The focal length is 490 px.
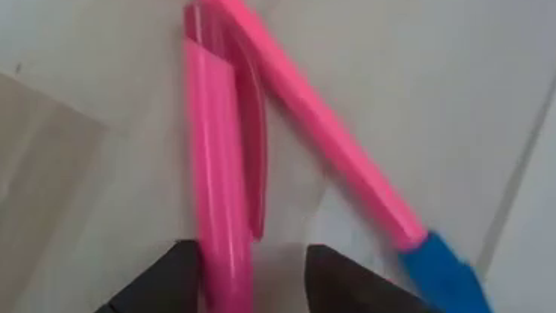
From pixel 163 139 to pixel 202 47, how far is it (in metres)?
0.021

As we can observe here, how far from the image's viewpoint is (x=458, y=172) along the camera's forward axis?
11.8cm

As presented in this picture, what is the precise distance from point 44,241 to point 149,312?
3.9 centimetres

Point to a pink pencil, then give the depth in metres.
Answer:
(317, 116), 0.104 metres

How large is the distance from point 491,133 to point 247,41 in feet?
0.201

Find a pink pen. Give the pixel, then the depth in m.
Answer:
[220,163], 0.097 m

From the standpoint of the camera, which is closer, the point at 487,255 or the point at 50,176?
the point at 50,176

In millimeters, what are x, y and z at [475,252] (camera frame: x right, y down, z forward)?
(44, 22, 116)

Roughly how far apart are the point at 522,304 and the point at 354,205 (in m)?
0.045

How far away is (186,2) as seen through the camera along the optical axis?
0.109 metres

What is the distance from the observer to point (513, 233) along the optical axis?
11.9 cm

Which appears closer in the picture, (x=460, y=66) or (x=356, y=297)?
(x=356, y=297)

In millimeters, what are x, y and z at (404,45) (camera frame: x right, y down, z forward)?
(29, -25, 120)

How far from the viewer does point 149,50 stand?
0.347 ft

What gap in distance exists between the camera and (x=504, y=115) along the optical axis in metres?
0.123

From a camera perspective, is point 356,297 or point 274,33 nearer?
point 356,297

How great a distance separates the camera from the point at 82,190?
9.8cm

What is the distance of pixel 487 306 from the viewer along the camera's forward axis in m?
0.107

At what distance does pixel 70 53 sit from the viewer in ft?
0.333
